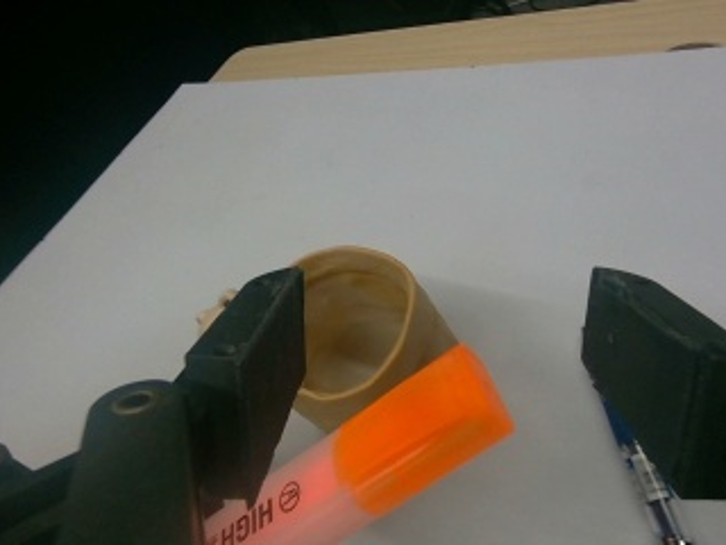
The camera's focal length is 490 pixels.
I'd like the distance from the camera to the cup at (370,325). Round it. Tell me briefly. Relative to the camera, the cup at (370,325) sits at a depth of 25cm.
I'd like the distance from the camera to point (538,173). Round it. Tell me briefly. Relative to the camera, point (538,173) sits at a depth of 29cm.
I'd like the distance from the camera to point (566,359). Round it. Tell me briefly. Relative to the camera, point (566,359) sits at a depth of 22cm.
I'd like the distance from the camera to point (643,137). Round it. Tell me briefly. Relative to the camera, point (643,137) sits at a depth of 27cm.
